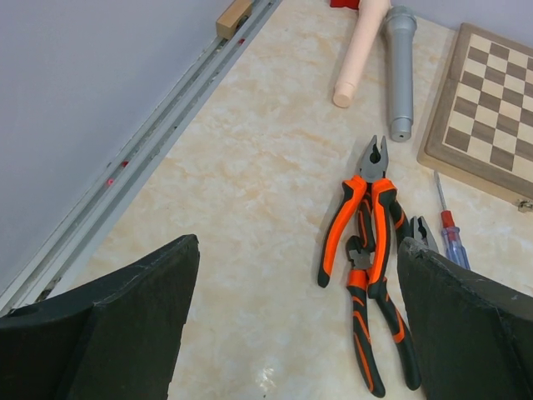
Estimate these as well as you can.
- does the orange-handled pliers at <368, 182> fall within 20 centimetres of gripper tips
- no
